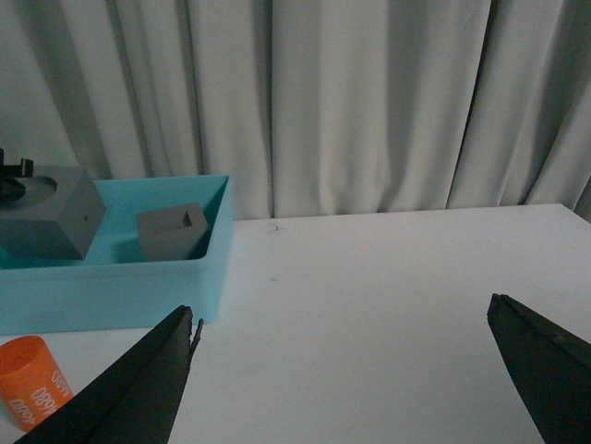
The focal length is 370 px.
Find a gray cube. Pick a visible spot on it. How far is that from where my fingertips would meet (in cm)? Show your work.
Where the fingertips would meet: pixel (324, 309), depth ≈ 10.0 cm
Gray cube: pixel (171, 231), depth ≈ 47.8 cm
Forward = object depth - fingertip depth = 47.8 - 10.0 = 37.8 cm
Right of the fingertips ≈ -17.0 cm
Down from the fingertips ≈ -1.6 cm
Straight-line distance = √(forward² + right² + down²) = √(37.8² + (-17.0)² + (-1.6)²) = 41.5 cm
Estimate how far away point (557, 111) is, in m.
0.599
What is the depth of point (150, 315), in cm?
43.6
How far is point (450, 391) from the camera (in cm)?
36.9
